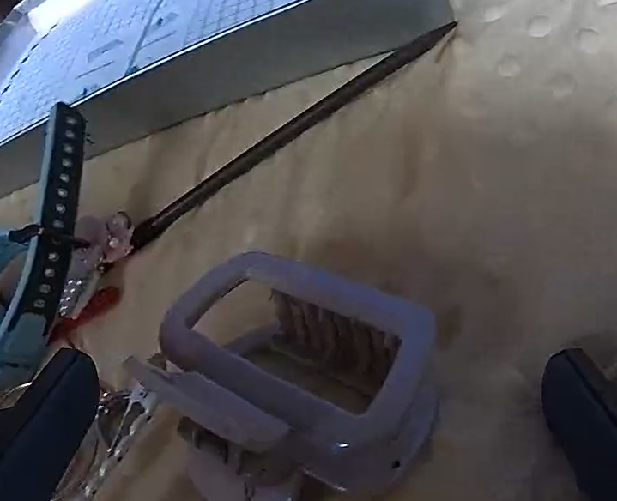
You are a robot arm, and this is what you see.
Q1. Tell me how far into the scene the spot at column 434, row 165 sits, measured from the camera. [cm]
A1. around 15.0 cm

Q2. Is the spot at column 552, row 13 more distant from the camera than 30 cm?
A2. no

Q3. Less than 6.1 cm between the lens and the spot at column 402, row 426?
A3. no

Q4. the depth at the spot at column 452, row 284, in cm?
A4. around 12.9 cm

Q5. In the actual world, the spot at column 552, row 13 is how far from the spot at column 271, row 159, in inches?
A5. around 4.5 in

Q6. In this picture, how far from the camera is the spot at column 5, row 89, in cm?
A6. around 34.0 cm

